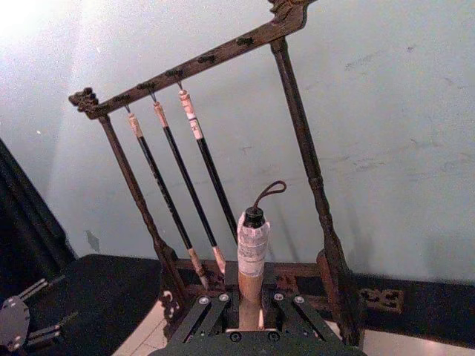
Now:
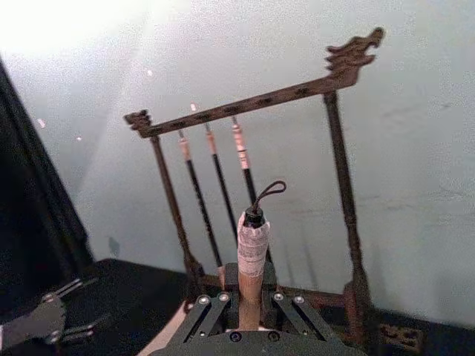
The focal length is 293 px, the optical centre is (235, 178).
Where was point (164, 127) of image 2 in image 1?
[110, 103]
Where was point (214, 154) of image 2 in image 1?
[166, 127]
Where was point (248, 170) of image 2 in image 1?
[202, 140]
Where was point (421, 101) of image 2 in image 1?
[384, 46]
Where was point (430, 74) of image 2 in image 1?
[390, 14]
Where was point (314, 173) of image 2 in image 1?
[281, 140]
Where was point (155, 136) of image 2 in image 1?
[104, 115]
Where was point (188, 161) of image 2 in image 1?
[141, 138]
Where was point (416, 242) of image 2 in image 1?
[392, 202]
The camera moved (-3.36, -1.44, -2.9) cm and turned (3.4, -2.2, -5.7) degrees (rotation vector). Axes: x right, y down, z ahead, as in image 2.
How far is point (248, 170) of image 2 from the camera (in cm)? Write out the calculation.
Match in image 1: (202, 140)
Lens distortion: small
Without the rotation = (202, 140) rotated by (-3.4, 2.2, 5.7) degrees = (217, 155)
Parallax in x = 217 - 248 = -31 px
Pixels from centre = 217 - 235 = -18 px
Depth = (focal length * move right - pixels from centre * move ahead) / parallax = (293 * (-3.36) - (-18) * (-2.9)) / (-31) = (-984.48 - 52.2) / (-31) = -1036.68 / (-31) = 33.4 cm
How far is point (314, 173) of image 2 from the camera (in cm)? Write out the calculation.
Match in image 1: (281, 140)
Lens distortion: small
Without the rotation = (281, 140) rotated by (-3.4, 2.2, 5.7) degrees = (295, 163)
Parallax in x = 295 - 314 = -19 px
Pixels from centre = 295 - 235 = 60 px
Depth = (focal length * move right - pixels from centre * move ahead) / parallax = (293 * (-3.36) - 60 * (-2.9)) / (-19) = (-984.48 - (-174)) / (-19) = -810.48 / (-19) = 42.7 cm
